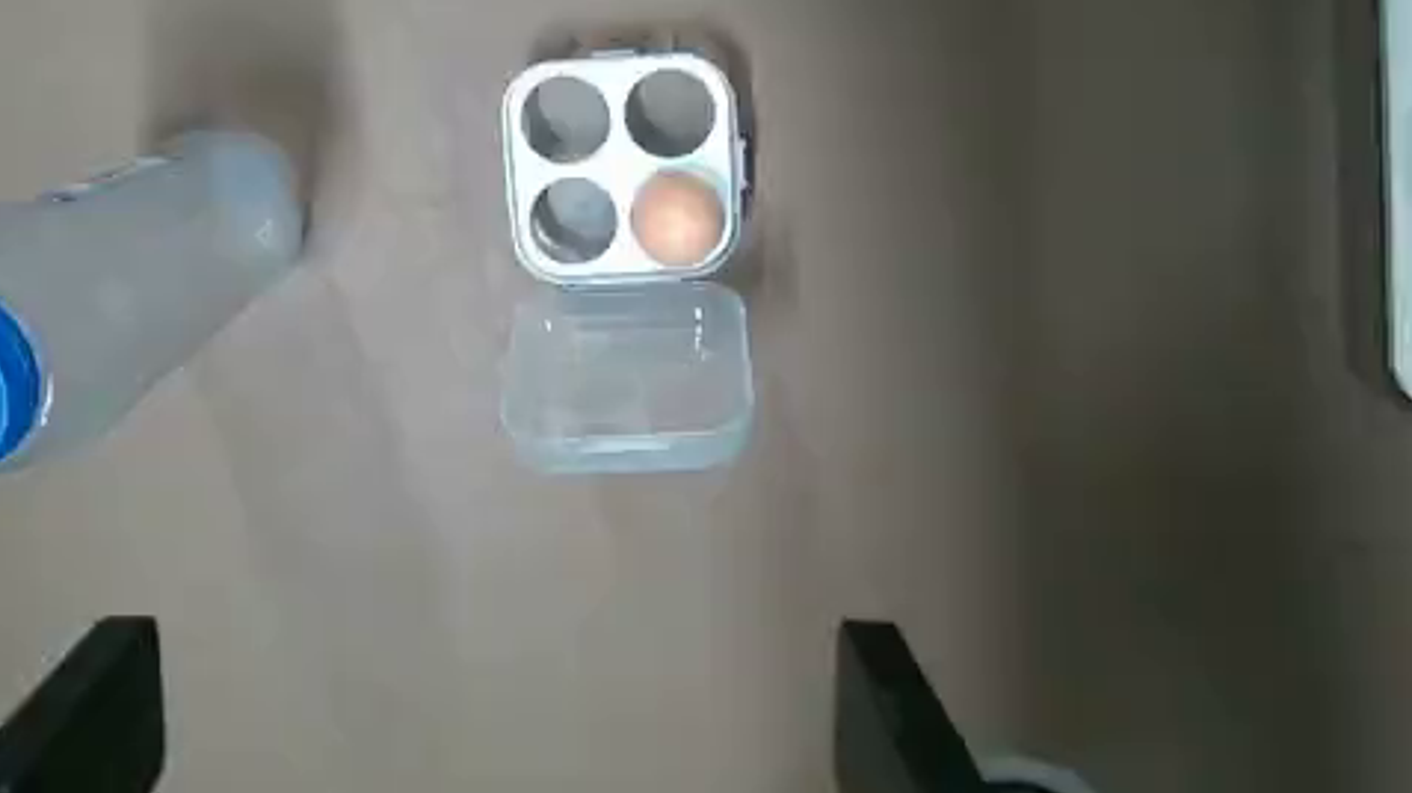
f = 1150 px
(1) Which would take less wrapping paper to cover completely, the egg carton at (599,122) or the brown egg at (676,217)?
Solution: the brown egg
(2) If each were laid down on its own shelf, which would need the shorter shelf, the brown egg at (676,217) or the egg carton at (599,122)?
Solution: the brown egg
